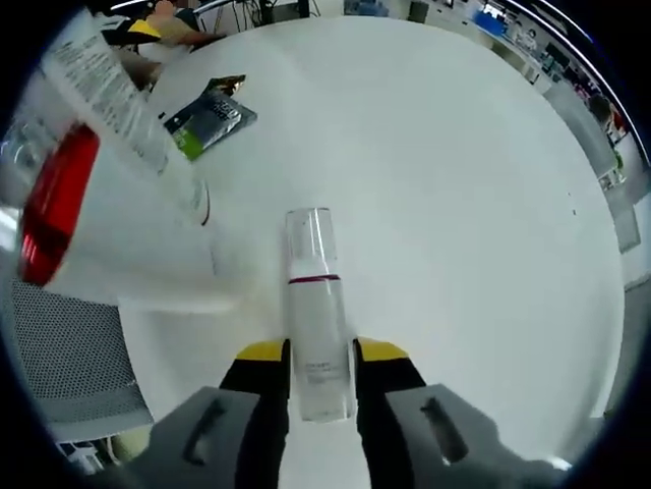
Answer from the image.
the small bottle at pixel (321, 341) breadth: 0.028 m
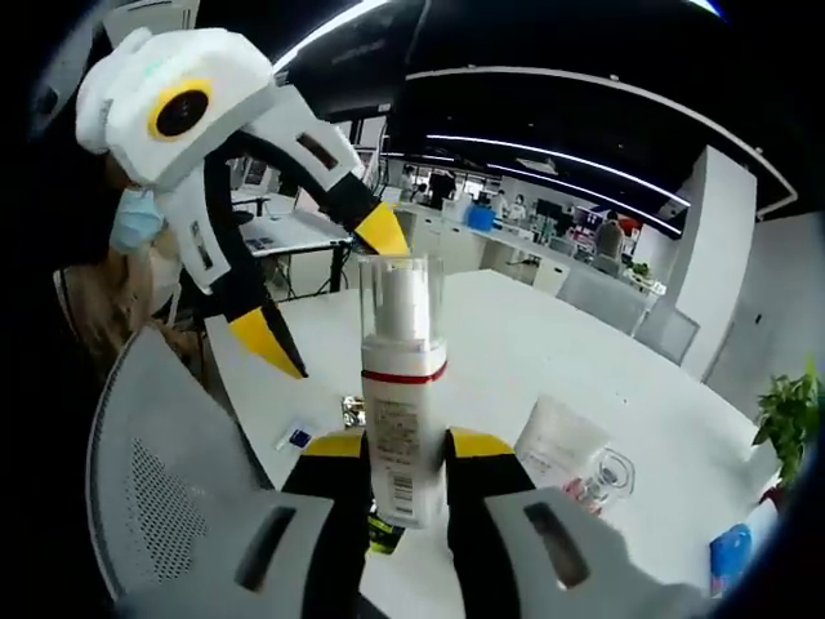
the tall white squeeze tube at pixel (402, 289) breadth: 0.025 m
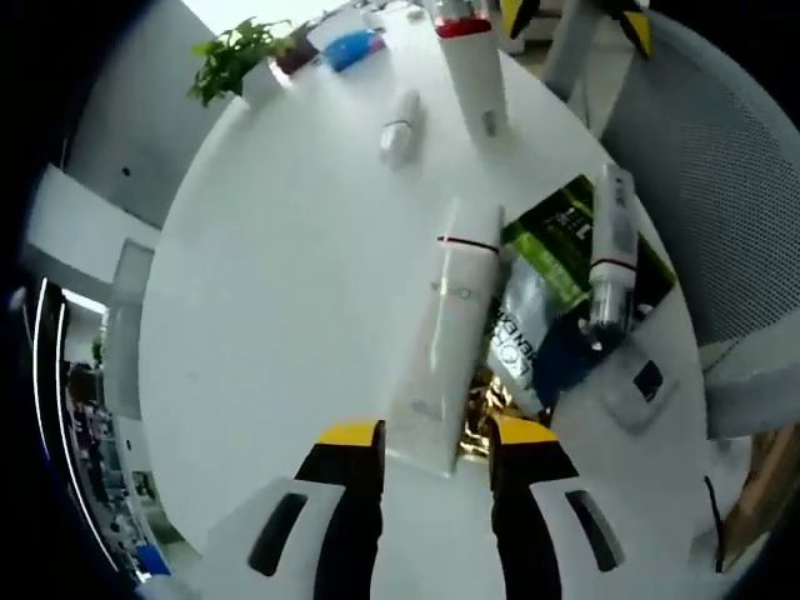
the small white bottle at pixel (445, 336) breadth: 0.038 m
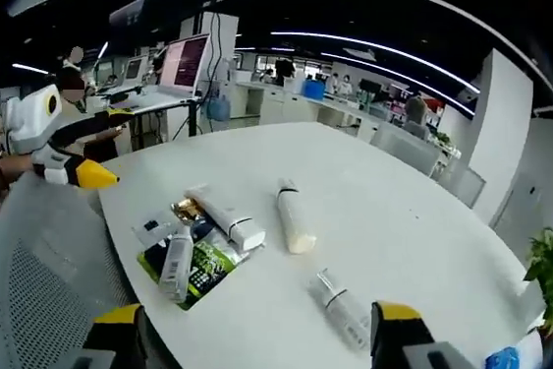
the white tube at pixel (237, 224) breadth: 0.037 m
